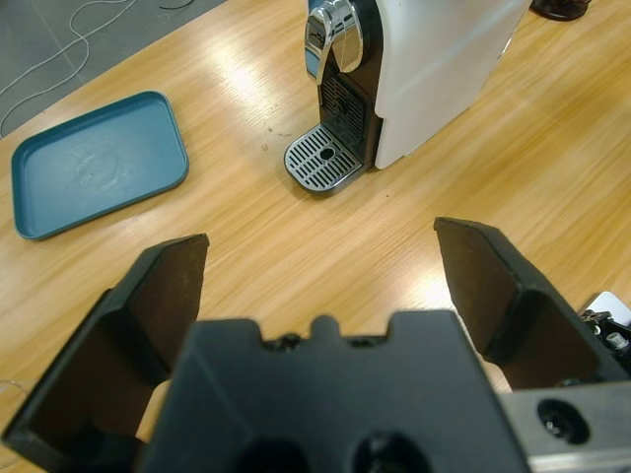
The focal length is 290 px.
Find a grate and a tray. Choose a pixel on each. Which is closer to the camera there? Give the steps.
Grate: pixel (318, 162), depth ~ 36.4 cm
Tray: pixel (116, 155), depth ~ 40.6 cm
Depths: 36.4 < 40.6
Answer: grate
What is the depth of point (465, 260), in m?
0.10
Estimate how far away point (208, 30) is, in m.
0.47
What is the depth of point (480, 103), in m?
0.41
